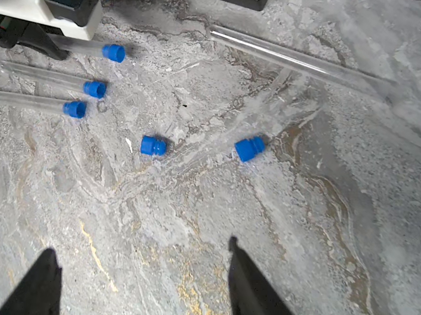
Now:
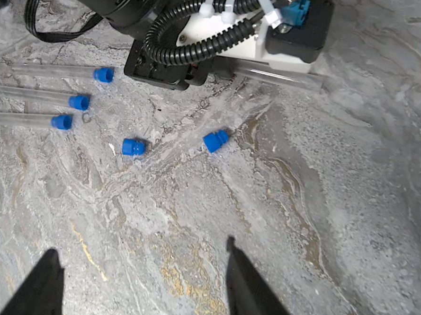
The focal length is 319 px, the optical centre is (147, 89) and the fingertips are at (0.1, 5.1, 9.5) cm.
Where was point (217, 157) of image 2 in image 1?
[250, 167]
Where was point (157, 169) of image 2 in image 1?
[179, 173]
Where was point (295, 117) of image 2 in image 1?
[347, 130]
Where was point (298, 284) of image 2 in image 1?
out of view
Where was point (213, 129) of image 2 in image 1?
[247, 135]
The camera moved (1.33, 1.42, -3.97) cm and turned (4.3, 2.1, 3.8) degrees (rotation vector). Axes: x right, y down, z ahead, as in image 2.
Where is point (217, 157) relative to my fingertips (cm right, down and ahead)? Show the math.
Same point in image 1: (250, 167)
Lens distortion: small
Corrected for the turn = (250, 167) rotated by (-4.3, -2.1, -3.8) degrees = (245, 185)
Parallax in x = 245 - 217 = 28 px
Pixels from centre = 245 - 147 = 98 px
Depth = (focal length * move right - pixels from centre * move ahead) / parallax = (319 * 1.33 - 98 * (-3.97)) / 28 = (424.27 - (-389.06)) / 28 = 813.33 / 28 = 29.0 cm
Right of the camera ≈ 6.4 cm
Down from the camera ≈ 5.8 cm
Offset = (right, down, depth) - fingertips = (6.4, 5.8, 29.0) - (0.1, 5.1, 9.5) = (6.3, 0.7, 19.5) cm
Between the fingers? no
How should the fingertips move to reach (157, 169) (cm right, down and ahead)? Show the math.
Same point in image 1: (179, 173)
Lens distortion: small
Corrected for the turn = (179, 173) rotated by (-4.3, -2.1, -3.8) degrees = (174, 197)
Parallax in y = 197 - 169 = 28 px
Pixels from centre = 197 - 89 = 108 px
Depth = (focal length * move down - pixels from centre * move ahead) / parallax = (319 * 1.42 - 108 * (-3.97)) / 28 = (452.98 - (-428.76)) / 28 = 881.74 / 28 = 31.5 cm
Right of the camera ≈ 1.0 cm
Down from the camera ≈ 7.4 cm
Offset = (right, down, depth) - fingertips = (1.0, 7.4, 31.5) - (0.1, 5.1, 9.5) = (0.9, 2.3, 22.0) cm
Between the fingers? no
